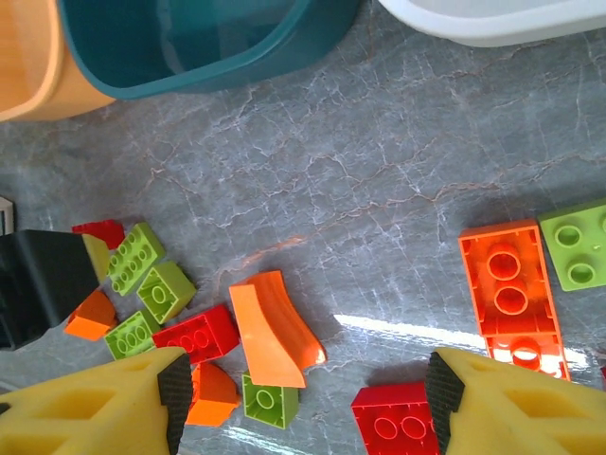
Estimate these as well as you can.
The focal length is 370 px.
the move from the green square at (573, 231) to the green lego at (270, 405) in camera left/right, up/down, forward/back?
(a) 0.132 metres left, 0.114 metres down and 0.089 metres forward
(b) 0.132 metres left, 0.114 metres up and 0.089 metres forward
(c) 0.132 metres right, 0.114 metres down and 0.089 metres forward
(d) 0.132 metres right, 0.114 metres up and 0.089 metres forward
(a)
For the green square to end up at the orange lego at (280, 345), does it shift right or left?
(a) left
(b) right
(a)
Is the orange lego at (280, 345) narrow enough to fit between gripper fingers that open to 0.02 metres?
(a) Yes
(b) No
(b)
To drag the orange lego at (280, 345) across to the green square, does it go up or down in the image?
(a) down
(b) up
(b)
